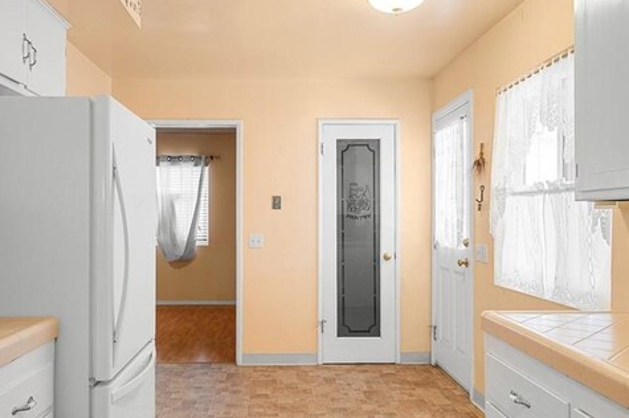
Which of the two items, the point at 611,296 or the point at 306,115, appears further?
the point at 306,115

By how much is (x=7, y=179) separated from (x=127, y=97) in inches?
122

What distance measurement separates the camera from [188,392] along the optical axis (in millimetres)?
3922

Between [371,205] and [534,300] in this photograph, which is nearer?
[534,300]

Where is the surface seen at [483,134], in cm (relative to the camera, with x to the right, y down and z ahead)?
(113, -50, 371)

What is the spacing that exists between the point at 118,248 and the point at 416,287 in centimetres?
342

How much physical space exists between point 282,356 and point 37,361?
321cm

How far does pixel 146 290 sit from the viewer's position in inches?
91.3

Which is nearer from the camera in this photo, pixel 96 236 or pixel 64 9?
pixel 96 236

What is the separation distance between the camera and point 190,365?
4.67m

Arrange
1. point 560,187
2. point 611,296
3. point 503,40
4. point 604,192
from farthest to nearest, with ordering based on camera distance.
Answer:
1. point 503,40
2. point 560,187
3. point 611,296
4. point 604,192

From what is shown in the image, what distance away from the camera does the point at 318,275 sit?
4781 millimetres

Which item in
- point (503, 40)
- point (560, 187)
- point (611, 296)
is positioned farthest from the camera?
point (503, 40)

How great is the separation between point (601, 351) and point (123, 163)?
167cm

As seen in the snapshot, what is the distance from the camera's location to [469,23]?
3.55 m

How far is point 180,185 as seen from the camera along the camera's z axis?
7.85 meters

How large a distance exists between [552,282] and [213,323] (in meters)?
4.73

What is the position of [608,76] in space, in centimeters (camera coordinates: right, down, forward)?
(91, -41, 177)

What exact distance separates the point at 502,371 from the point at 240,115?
140 inches

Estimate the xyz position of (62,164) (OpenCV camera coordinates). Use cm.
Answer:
(-89, -16, 186)

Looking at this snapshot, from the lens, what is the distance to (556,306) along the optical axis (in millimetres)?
2764

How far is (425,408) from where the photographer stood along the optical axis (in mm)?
3657

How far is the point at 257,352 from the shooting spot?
4720 mm
